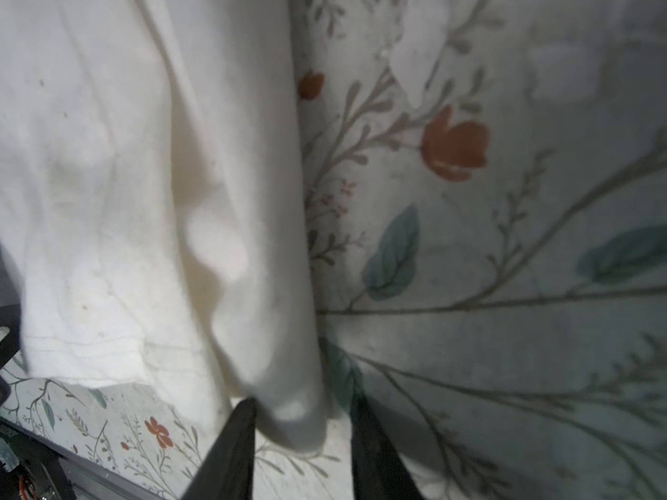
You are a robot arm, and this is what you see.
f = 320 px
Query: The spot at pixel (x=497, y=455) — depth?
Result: About 0.084m.
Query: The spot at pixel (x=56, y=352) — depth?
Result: About 0.115m.
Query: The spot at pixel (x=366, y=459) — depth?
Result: About 0.074m.
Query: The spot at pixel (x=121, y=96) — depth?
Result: About 0.076m.
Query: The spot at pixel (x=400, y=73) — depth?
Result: About 0.063m.
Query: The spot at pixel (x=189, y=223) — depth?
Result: About 0.075m.
